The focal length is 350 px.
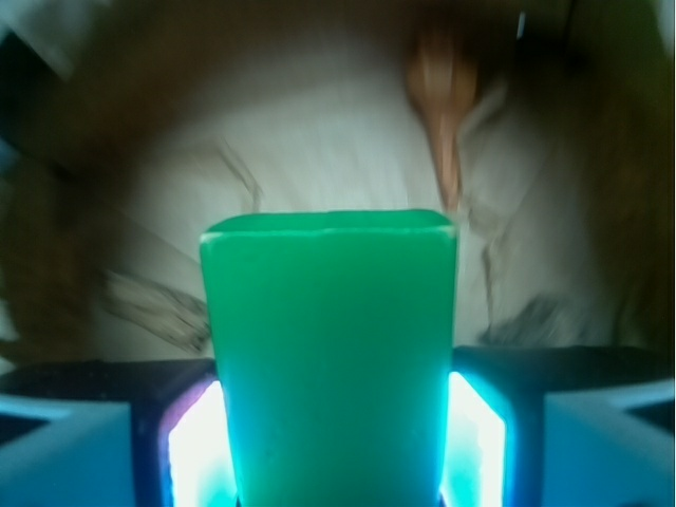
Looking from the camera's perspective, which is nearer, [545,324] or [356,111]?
[545,324]

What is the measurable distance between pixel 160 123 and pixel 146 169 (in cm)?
2.4

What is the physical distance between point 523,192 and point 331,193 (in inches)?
3.62

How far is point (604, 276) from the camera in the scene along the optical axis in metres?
0.151

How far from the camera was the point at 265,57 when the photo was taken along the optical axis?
6.42 inches

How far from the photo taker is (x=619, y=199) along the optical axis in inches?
5.95

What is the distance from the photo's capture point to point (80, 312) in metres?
0.162

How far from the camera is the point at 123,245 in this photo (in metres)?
0.167

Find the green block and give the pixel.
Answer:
[331, 360]

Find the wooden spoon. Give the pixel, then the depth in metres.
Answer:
(443, 117), 0.158 metres

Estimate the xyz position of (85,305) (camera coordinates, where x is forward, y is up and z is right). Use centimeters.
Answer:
(16.2, -2.3, -11.4)

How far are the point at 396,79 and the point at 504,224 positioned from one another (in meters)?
0.087

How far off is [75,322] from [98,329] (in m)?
0.011

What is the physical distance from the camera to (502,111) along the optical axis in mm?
163

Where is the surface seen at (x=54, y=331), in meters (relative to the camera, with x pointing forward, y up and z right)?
(0.157, -0.034, -0.127)

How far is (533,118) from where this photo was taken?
0.162 metres

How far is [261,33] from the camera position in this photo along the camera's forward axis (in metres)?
0.156
